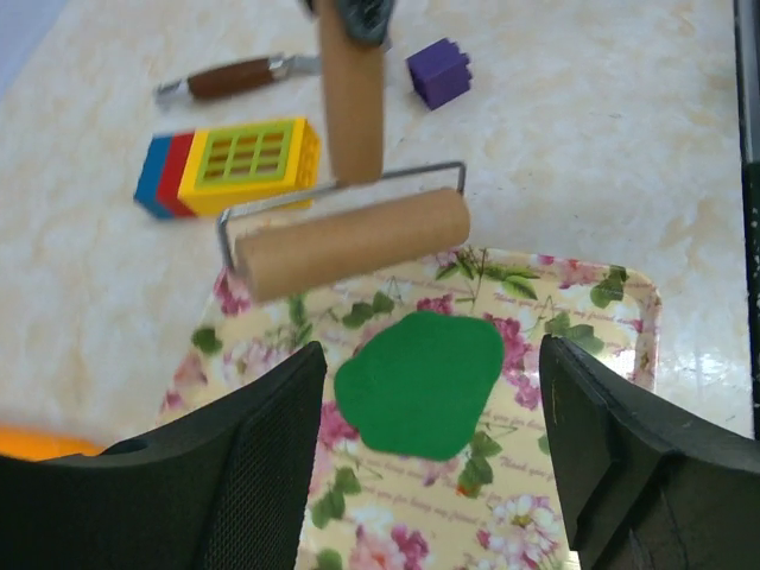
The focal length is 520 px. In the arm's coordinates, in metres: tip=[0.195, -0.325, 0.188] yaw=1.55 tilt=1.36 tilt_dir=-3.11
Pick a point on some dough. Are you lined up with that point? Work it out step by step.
Dough: at (420, 385)
Spot straight below the gripper: (508, 450)
Error right in the image ≈ -0.051 m
Error up in the image ≈ 0.040 m
Image right, in the arm's axes = (cos(yaw), sin(yaw)) = (cos(1.55), sin(1.55)) = (0.021, 1.000)
Image up, in the arm's axes = (-sin(yaw), cos(yaw)) = (-1.000, 0.021)
Move = error right * image right + error up * image up = -0.051 * (0.021, 1.000) + 0.040 * (-1.000, 0.021) = (-0.041, -0.050) m
Goal = tip + move = (0.195, -0.325) + (-0.041, -0.050) = (0.154, -0.375) m
Length of the move = sqrt((-0.041)^2 + (-0.050)^2) = 0.065 m
Lined up (within 0.02 m)? 0.065 >= 0.02, so no
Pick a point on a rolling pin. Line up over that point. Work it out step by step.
Rolling pin: at (349, 244)
Spot straight below the gripper: (508, 450)
Error right in the image ≈ -0.047 m
Error up in the image ≈ 0.064 m
Image right, in the arm's axes = (cos(yaw), sin(yaw)) = (cos(1.55), sin(1.55)) = (0.021, 1.000)
Image up, in the arm's axes = (-sin(yaw), cos(yaw)) = (-1.000, 0.021)
Move = error right * image right + error up * image up = -0.047 * (0.021, 1.000) + 0.064 * (-1.000, 0.021) = (-0.065, -0.046) m
Goal = tip + move = (0.195, -0.325) + (-0.065, -0.046) = (0.130, -0.371) m
Length of the move = sqrt((-0.065)^2 + (-0.046)^2) = 0.080 m
Lined up before the move (within 0.02 m)? 0.080 >= 0.02, so no
